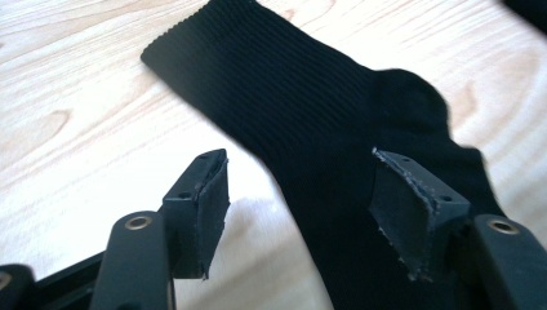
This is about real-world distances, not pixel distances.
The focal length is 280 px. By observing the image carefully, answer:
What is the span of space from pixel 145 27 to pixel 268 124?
0.10m

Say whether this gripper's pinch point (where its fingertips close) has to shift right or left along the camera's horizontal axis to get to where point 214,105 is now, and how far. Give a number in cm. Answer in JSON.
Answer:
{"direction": "left", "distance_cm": 3.9}

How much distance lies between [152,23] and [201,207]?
0.449ft

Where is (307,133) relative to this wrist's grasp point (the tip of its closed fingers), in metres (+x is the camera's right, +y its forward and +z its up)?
(0.005, 0.004, 0.017)

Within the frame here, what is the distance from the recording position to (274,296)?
0.342ft

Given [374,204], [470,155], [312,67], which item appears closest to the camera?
[374,204]

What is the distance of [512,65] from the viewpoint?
0.507ft

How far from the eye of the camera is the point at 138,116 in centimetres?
13.6

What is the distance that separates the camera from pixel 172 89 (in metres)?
0.14

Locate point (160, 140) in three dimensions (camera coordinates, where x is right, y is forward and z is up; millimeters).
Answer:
(-53, 131, 7)

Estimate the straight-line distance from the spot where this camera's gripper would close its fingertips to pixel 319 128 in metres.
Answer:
0.02

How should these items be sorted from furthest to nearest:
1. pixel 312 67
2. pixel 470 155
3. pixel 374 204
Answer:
pixel 312 67 → pixel 470 155 → pixel 374 204

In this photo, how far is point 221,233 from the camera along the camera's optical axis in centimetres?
11.2

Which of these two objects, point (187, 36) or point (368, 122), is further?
point (187, 36)

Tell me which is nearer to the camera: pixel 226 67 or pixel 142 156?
pixel 142 156

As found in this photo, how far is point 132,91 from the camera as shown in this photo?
142 millimetres

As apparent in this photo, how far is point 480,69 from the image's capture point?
0.501ft

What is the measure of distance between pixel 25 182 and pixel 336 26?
17.5 cm

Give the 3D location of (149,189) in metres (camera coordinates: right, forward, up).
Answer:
(-0.054, 0.121, -0.015)

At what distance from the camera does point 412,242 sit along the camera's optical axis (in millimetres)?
75

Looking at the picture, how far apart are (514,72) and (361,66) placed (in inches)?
3.34

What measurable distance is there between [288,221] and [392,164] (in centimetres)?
4.9

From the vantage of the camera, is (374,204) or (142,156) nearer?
(374,204)

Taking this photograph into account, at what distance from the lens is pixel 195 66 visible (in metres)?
0.15

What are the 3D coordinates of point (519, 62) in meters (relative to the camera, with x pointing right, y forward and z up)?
(0.137, 0.155, 0.052)

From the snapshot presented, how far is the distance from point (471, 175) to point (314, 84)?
7.6cm

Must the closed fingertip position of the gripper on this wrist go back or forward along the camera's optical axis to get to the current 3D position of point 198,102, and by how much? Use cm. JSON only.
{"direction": "forward", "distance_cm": 2.6}
